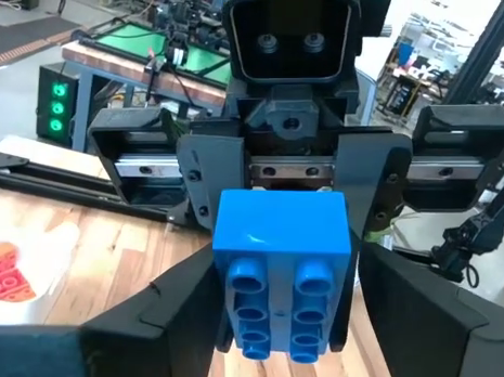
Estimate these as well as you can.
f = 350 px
- Figure out the distance from the fingertips to the blue block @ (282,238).
- 0.023 meters
